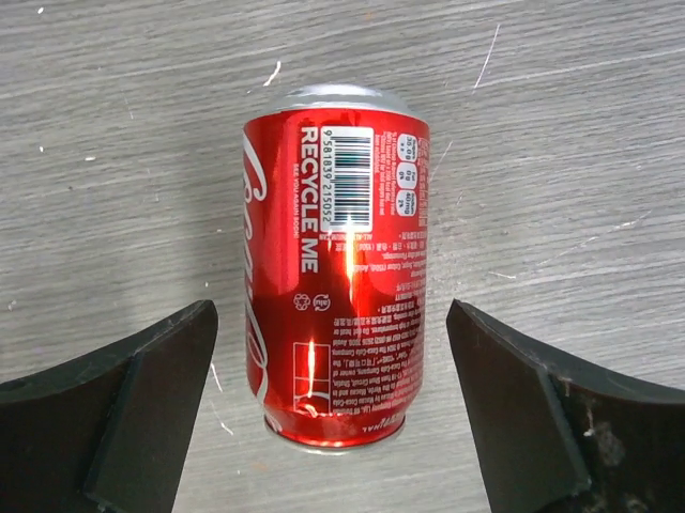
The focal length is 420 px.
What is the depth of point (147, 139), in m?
0.182
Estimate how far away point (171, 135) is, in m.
0.182
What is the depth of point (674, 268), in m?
0.189
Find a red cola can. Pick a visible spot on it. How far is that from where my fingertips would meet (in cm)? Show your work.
Where the fingertips would meet: pixel (330, 311), depth ≈ 14.9 cm
Red cola can: pixel (337, 289), depth ≈ 11.8 cm
Ahead = object depth - fingertip depth = 11.8 - 14.9 = -3.1 cm
Right of the fingertips ≈ 0.2 cm
Down from the fingertips ≈ -1.0 cm
Straight-line distance = sqrt(ahead^2 + right^2 + down^2) = sqrt((-3.1)^2 + 0.2^2 + (-1.0)^2) = 3.3 cm
